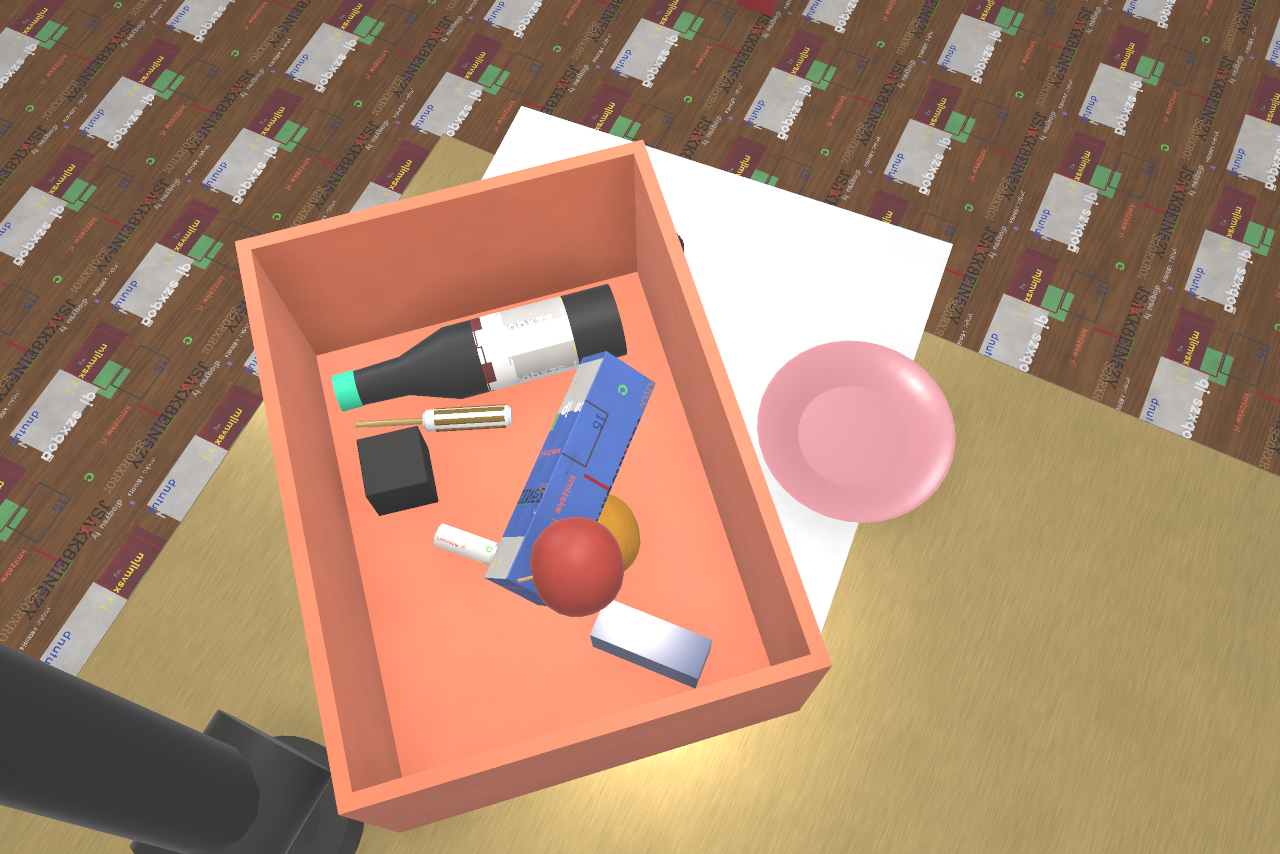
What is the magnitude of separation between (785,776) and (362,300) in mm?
485

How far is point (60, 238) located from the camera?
2086 millimetres

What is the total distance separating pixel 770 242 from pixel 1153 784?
52.0cm

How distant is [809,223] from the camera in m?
1.001

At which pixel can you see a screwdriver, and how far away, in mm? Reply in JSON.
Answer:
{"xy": [454, 419], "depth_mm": 910}

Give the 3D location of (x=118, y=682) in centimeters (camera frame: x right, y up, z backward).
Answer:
(-39.1, -19.1, -85.2)

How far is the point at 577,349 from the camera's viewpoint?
0.901 meters

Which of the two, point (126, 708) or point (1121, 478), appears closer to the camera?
point (126, 708)

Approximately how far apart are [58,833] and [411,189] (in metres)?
0.584

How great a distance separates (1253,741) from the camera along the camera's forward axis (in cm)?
82.6

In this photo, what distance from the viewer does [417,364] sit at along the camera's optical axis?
892 millimetres

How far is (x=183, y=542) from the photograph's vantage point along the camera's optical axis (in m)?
0.894

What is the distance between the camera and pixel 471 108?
2.189 meters

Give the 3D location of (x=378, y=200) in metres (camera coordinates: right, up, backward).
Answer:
(-0.485, 0.420, -2.110)

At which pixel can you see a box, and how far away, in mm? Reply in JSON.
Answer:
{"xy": [573, 462], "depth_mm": 796}

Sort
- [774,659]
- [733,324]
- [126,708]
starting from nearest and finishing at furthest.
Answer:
1. [126,708]
2. [774,659]
3. [733,324]

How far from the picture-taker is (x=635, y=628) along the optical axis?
0.820 m

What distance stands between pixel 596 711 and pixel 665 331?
0.300 m

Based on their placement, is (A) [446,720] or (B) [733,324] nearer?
(A) [446,720]
